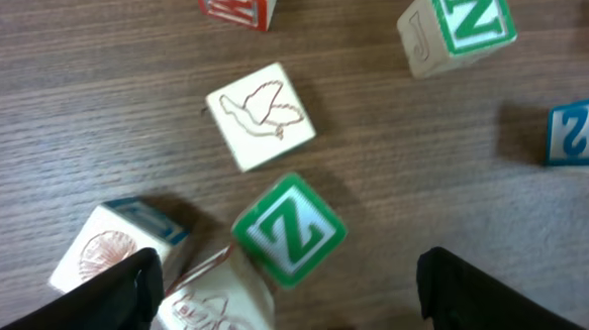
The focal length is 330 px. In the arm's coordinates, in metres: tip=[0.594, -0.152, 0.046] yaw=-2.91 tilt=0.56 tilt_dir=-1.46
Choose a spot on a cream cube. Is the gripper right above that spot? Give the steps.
Cream cube: pixel (258, 111)
Spot straight below the gripper: (289, 252)
Offset right in the picture ≈ -0.011 m
Offset up in the picture ≈ 0.048 m
Picture right, in the arm's axes = (cos(yaw), sin(yaw)) = (cos(-2.91), sin(-2.91)) = (-0.973, -0.230)
Picture up, in the arm's axes = (-sin(yaw), cos(yaw)) = (0.230, -0.973)
Move = offset right · picture right + offset up · picture up = -0.011 · (-0.973, -0.230) + 0.048 · (0.230, -0.973) = (0.022, -0.044) m
Target = tip + move = (0.594, -0.152) + (0.022, -0.044) = (0.616, -0.196) m
Length of the move = √(0.022² + (-0.044)²) = 0.049 m
Lined up (within 0.02 m)? 0.049 ≥ 0.02, so no
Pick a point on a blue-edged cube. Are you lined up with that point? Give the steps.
Blue-edged cube: pixel (583, 124)
Spot straight below the gripper: (289, 252)
Offset right in the picture ≈ 0.124 m
Offset up in the picture ≈ 0.048 m
Picture right, in the arm's axes = (cos(yaw), sin(yaw)) = (cos(-2.91), sin(-2.91)) = (-0.973, -0.230)
Picture up, in the arm's axes = (-sin(yaw), cos(yaw)) = (0.230, -0.973)
Move = offset right · picture right + offset up · picture up = 0.124 · (-0.973, -0.230) + 0.048 · (0.230, -0.973) = (-0.110, -0.075) m
Target = tip + move = (0.594, -0.152) + (-0.110, -0.075) = (0.484, -0.227) m
Length of the move = √((-0.110)² + (-0.075)²) = 0.133 m
Lined up (within 0.02 m)? 0.133 ≥ 0.02, so no
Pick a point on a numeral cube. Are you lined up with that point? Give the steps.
Numeral cube: pixel (455, 25)
Spot straight below the gripper: (289, 252)
Offset right in the picture ≈ 0.061 m
Offset up in the picture ≈ 0.082 m
Picture right, in the arm's axes = (cos(yaw), sin(yaw)) = (cos(-2.91), sin(-2.91)) = (-0.973, -0.230)
Picture up, in the arm's axes = (-sin(yaw), cos(yaw)) = (0.230, -0.973)
Move = offset right · picture right + offset up · picture up = 0.061 · (-0.973, -0.230) + 0.082 · (0.230, -0.973) = (-0.040, -0.094) m
Target = tip + move = (0.594, -0.152) + (-0.040, -0.094) = (0.554, -0.246) m
Length of the move = √((-0.040)² + (-0.094)²) = 0.102 m
Lined up (within 0.02 m)? 0.102 ≥ 0.02, so no
